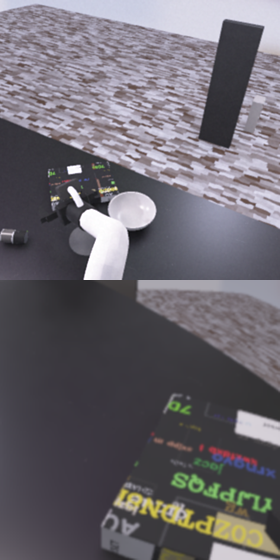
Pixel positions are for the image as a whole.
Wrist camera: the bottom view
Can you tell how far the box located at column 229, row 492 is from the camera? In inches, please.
Roughly 7.6 in
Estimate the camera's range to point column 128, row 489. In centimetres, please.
Roughly 18.8 cm
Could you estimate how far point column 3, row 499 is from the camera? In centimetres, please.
Roughly 19.9 cm
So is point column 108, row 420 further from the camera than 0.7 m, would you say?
No
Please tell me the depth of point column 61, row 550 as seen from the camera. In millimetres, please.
Roughly 172 mm
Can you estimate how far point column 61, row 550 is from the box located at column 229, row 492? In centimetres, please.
Roughly 11.1 cm
